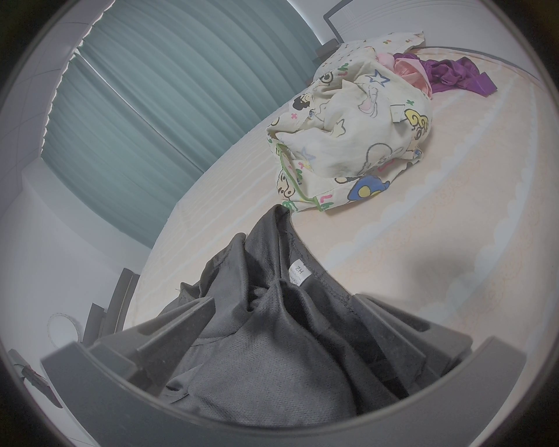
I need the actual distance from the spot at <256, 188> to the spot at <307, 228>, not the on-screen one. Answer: Straight line: 6.6 in.
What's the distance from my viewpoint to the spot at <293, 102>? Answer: Maybe 8.1 in.
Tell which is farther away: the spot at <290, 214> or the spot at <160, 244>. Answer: the spot at <160, 244>
